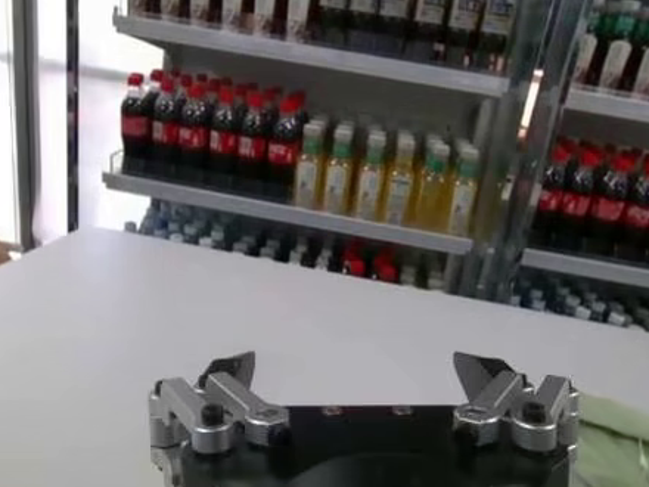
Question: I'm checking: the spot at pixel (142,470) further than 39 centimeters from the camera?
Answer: nope

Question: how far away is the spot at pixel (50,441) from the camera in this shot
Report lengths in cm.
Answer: About 30.2 centimeters.

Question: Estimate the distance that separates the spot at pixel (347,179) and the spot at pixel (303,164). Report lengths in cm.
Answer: Straight line: 10.8 centimeters.

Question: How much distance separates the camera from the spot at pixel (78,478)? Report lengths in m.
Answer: 0.281 meters.

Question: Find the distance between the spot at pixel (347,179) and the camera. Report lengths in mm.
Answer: 1128 millimeters or so.

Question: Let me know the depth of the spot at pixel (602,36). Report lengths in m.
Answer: Somewhere near 1.038 meters.

